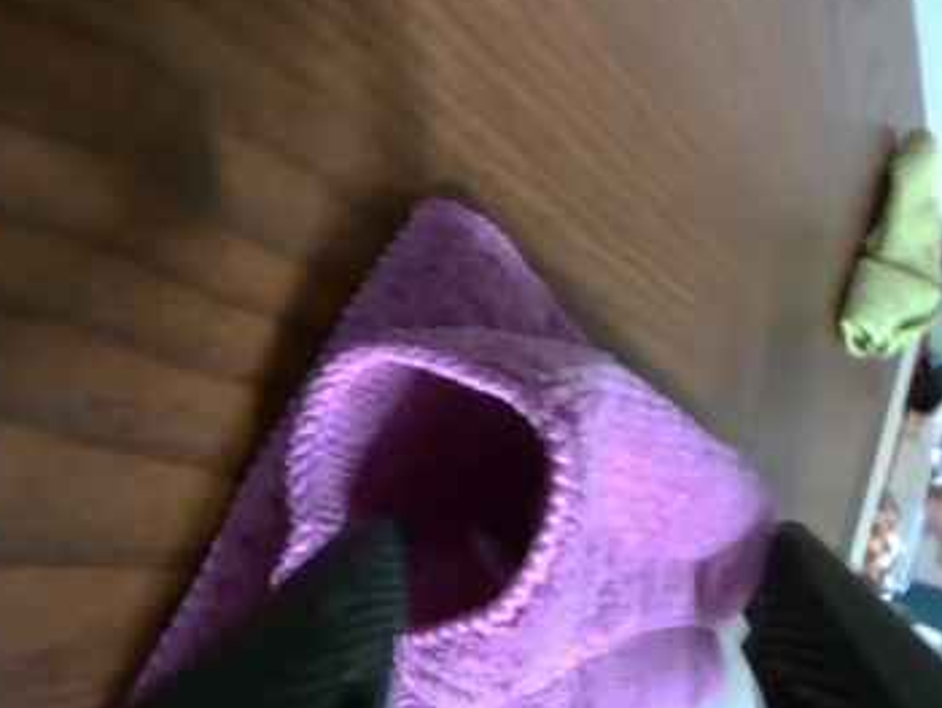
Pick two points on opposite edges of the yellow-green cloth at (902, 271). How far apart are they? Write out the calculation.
True size ≈ 15.5 cm
Edge pixels: (874, 357), (936, 171)
Size in pixels = √((936 - 874)² + (357 - 171)²) = 196 px
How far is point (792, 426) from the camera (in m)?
0.583
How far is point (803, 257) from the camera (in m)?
0.478
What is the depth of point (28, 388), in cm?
10.3
